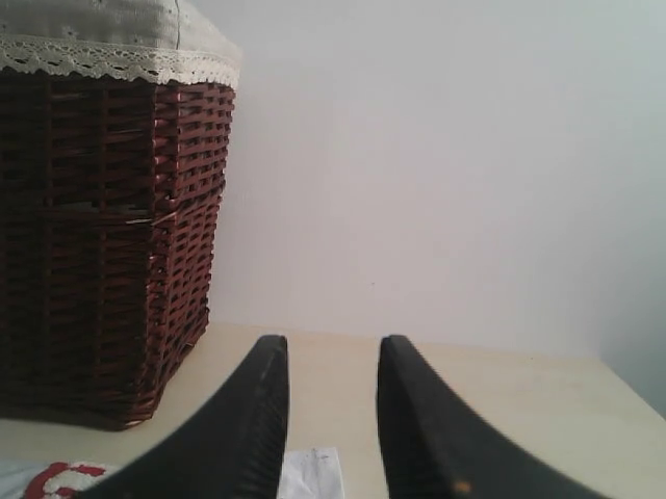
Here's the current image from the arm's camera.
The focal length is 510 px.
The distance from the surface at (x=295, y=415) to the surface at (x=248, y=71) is 396 millimeters.
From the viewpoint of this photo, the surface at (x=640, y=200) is 662 millimeters away.
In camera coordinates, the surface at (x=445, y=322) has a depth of 715 millimeters.
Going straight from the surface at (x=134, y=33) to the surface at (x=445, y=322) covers 533 millimeters.
